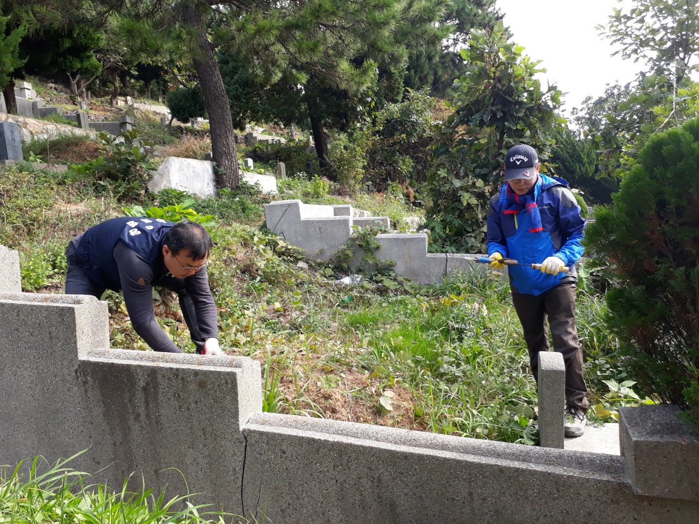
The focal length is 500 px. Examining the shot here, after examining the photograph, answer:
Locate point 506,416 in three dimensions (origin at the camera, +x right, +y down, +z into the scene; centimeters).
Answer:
(98, 96, 314)

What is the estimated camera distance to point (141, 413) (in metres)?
2.48

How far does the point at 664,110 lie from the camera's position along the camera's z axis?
5.12m

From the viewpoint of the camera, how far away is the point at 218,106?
9.04 meters

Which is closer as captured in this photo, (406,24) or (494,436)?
(494,436)

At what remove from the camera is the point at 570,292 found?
315 cm

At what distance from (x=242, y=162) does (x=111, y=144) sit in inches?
169

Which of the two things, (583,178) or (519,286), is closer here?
(519,286)

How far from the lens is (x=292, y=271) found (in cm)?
608

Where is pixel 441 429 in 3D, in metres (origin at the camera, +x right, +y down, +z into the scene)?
(0.56, 1.02, 3.05)

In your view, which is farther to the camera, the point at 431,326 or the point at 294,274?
the point at 294,274

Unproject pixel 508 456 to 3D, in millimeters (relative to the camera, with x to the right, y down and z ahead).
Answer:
(625, 762, 1976)

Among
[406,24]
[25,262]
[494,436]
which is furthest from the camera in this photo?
[406,24]

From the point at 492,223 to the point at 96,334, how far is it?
2540 mm

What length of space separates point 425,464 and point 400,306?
3.31m

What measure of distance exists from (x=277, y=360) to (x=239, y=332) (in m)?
0.74

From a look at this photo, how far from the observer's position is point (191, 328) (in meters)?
3.25

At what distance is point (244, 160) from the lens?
475 inches

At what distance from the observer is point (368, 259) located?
6734 mm

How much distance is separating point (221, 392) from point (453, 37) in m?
22.9

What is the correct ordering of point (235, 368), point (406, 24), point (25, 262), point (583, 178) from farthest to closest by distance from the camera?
point (583, 178), point (406, 24), point (25, 262), point (235, 368)

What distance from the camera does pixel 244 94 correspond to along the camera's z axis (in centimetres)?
1495

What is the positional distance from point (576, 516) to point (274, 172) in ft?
38.6
